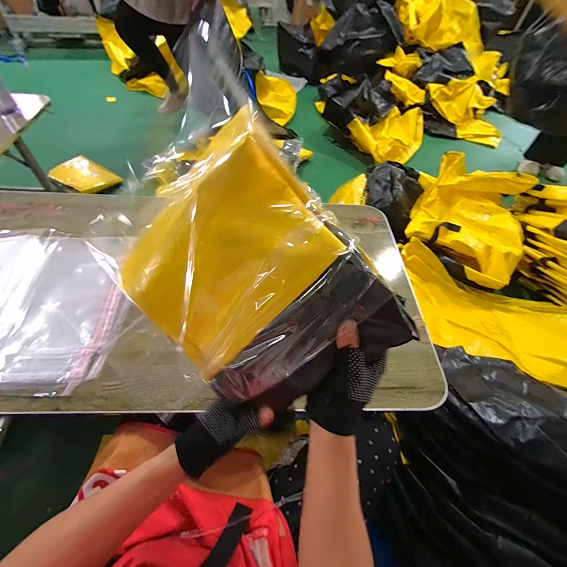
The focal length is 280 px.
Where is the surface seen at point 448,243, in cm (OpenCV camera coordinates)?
(67.9, -16.5, 116.5)

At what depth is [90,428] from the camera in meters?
0.903

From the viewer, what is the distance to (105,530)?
0.303m

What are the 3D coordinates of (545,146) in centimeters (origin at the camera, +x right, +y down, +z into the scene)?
(180.0, -94.5, 195.1)

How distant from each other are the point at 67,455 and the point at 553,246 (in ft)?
6.508

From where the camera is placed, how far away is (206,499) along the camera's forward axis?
19.28 inches

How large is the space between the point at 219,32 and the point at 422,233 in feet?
4.447

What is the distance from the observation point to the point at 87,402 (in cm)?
49.9

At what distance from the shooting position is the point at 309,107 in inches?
91.08

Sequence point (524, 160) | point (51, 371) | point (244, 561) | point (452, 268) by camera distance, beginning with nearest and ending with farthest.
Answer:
point (244, 561) < point (51, 371) < point (452, 268) < point (524, 160)

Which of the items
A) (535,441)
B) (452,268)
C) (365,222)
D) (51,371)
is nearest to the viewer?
(51,371)

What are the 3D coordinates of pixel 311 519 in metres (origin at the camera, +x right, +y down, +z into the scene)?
(0.030, 0.255, 0.306)

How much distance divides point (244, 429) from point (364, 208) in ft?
2.426

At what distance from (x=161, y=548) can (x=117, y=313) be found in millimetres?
411

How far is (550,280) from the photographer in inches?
47.95

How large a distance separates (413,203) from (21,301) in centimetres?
156.5

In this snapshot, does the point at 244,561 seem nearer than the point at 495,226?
Yes

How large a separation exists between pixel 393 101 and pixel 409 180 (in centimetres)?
120.6

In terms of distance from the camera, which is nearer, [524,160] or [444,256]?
[444,256]

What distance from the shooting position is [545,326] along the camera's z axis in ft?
3.364

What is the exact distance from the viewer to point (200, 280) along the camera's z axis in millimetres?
261

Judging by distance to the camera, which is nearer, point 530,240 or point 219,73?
point 530,240

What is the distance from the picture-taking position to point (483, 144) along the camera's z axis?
225.5 centimetres
